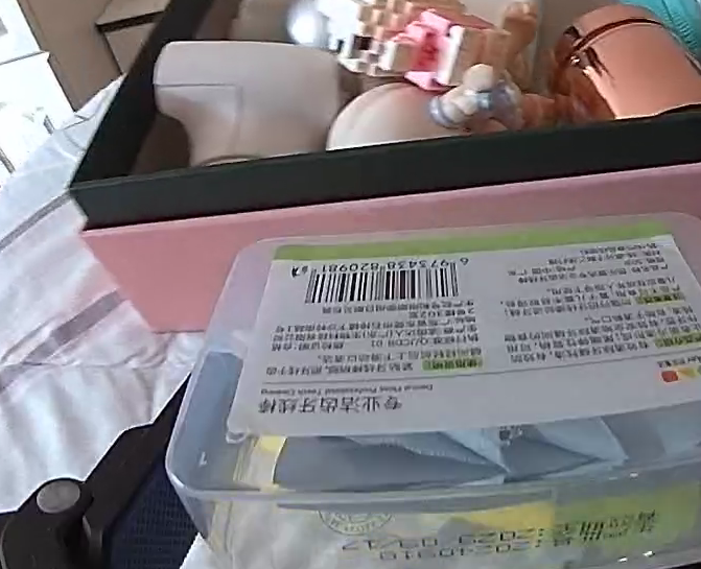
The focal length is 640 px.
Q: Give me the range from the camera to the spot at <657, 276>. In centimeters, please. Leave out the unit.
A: 9.4
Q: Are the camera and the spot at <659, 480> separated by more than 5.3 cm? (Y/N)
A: Y
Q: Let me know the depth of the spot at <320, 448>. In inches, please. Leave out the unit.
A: 3.2
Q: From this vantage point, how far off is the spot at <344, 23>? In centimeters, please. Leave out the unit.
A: 16.8
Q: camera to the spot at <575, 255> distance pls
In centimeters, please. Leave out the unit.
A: 10.1
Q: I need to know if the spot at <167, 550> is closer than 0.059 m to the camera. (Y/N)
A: N
